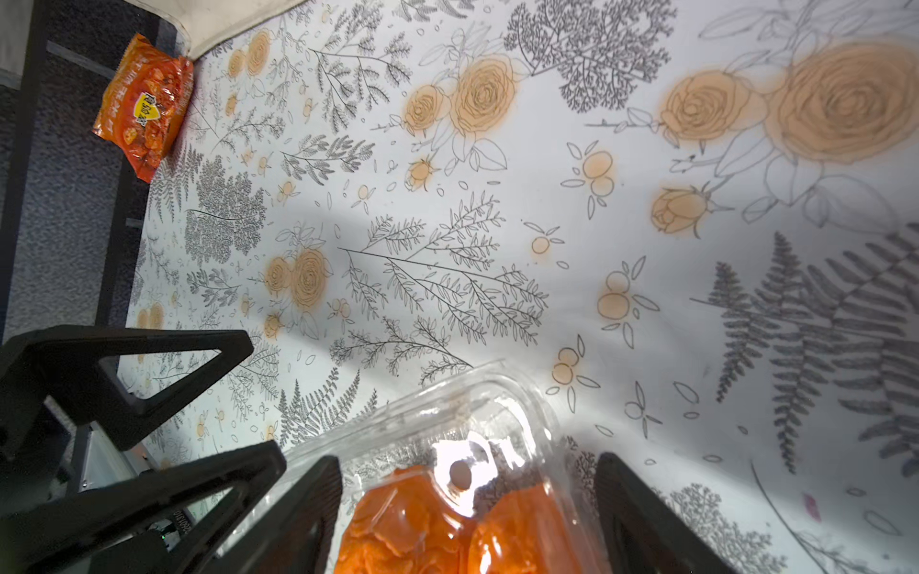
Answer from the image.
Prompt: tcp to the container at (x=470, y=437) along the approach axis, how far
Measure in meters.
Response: approximately 0.058 m

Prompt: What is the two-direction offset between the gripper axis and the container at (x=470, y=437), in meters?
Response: 0.003 m right and 0.055 m down

